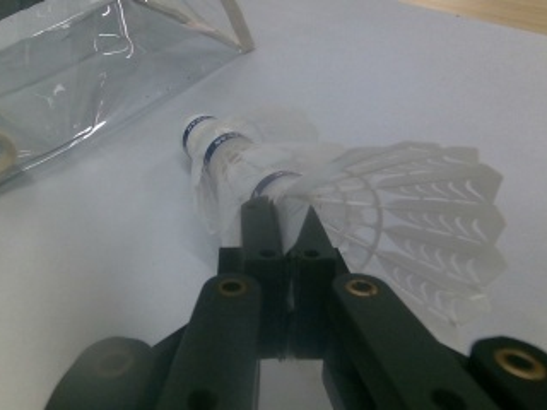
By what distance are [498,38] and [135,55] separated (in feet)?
0.859

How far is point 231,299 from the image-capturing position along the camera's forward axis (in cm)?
6.8

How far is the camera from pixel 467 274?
0.443ft

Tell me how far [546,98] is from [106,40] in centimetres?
32.7

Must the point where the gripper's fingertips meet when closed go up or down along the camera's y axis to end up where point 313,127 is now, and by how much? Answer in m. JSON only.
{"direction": "up", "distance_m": 0.051}

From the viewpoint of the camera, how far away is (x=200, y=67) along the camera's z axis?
0.891 feet

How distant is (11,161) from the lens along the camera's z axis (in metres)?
0.203

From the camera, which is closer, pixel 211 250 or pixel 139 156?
pixel 211 250

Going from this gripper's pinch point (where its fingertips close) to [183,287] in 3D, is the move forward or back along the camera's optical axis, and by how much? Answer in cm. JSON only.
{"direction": "forward", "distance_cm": 4.5}

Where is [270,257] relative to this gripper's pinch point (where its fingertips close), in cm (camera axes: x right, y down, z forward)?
(0.1, 0.5, -3.0)

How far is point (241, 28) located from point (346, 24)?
0.273 ft

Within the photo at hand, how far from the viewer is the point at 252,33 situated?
29.9cm

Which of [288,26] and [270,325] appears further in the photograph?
[288,26]

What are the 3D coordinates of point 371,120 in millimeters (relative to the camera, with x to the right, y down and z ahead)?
(55, -48, 217)

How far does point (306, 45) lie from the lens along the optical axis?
0.909 feet

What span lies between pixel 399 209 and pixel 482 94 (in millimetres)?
128

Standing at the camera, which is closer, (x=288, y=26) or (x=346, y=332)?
(x=346, y=332)

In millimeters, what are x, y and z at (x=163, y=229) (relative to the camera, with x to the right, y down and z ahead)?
(-54, 12, 179)

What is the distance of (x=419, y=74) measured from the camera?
241mm

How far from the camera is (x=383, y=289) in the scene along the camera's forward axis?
74 mm

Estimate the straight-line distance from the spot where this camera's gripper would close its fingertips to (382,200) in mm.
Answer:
49

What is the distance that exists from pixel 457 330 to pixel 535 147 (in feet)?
0.391

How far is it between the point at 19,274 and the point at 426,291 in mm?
179

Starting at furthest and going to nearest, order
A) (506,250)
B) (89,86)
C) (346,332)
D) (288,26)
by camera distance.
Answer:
(288,26) > (89,86) > (506,250) > (346,332)

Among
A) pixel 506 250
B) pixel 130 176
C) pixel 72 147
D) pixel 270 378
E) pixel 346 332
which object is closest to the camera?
pixel 346 332

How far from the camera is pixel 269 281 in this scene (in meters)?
0.080

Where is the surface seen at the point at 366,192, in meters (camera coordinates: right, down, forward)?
(0.034, -0.005, 0.140)
